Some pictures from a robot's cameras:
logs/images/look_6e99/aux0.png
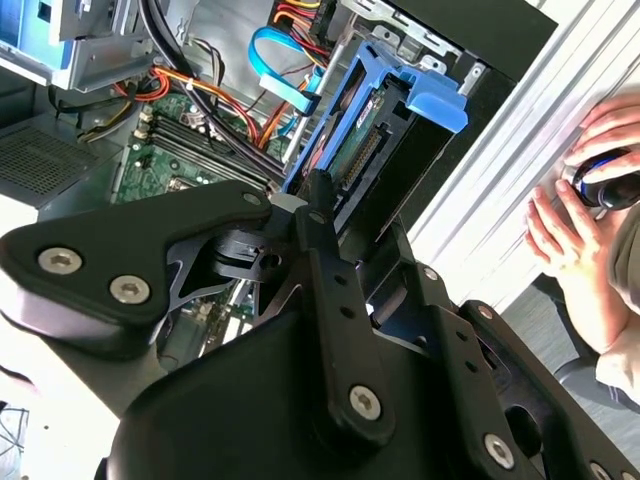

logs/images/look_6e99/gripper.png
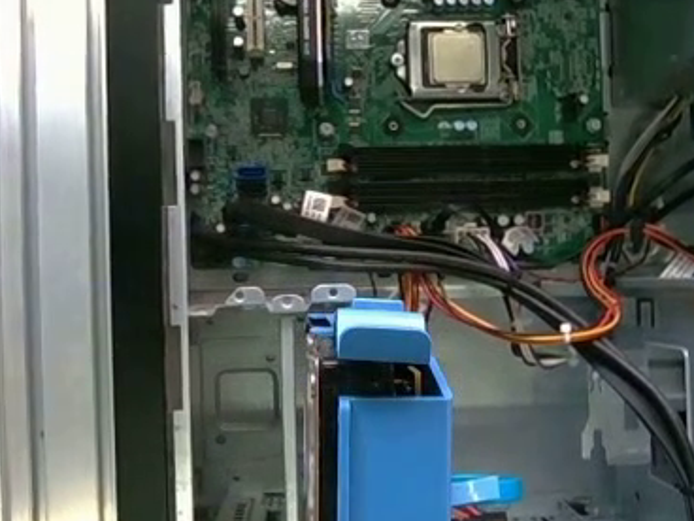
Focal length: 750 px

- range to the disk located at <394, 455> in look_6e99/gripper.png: 12.8 cm
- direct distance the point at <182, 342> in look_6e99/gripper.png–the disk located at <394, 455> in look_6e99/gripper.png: 16.3 cm
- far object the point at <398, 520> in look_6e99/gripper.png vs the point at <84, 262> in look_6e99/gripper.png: the point at <84, 262> in look_6e99/gripper.png
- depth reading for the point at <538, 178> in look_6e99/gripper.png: 43.4 cm
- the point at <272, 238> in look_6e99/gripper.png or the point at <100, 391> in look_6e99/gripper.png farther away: the point at <100, 391> in look_6e99/gripper.png
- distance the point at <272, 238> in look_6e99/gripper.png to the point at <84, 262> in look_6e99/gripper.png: 13.7 cm
